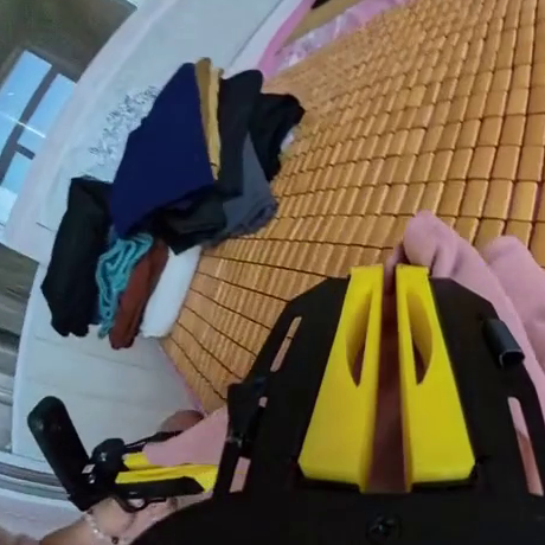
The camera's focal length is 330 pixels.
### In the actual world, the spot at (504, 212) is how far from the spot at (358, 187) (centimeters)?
20.0 cm.

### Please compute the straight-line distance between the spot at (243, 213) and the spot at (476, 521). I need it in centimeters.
57.1 cm.

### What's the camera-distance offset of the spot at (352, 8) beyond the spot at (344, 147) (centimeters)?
30.2 cm.

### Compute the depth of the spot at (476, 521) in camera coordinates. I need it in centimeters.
3.7 cm.

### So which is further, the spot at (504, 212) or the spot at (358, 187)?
The spot at (358, 187).

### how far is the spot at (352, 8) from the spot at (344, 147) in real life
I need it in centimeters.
64.5 cm.

